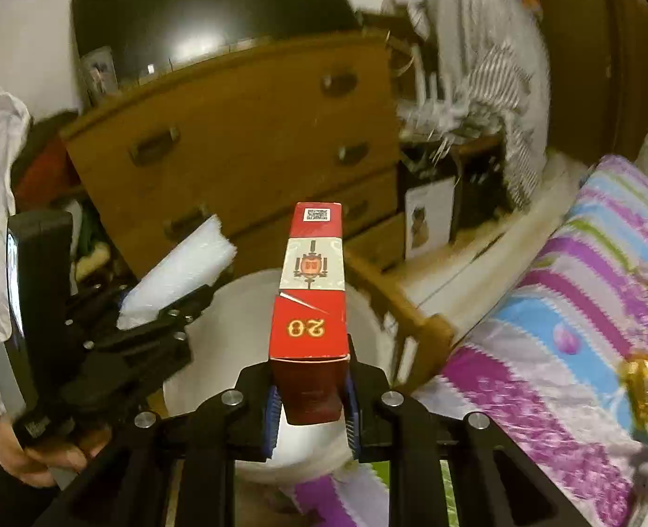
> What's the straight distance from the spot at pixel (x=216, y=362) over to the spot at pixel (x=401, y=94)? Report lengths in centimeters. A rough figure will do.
approx 119 centimetres
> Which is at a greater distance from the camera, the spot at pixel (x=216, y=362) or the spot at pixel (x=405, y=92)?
The spot at pixel (x=405, y=92), I'd say.
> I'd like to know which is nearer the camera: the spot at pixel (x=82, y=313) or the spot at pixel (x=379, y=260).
The spot at pixel (x=82, y=313) is in front.
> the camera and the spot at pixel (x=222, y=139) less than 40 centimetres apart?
no
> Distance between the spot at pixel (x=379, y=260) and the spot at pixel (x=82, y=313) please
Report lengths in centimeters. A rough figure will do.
Roughly 93 centimetres.
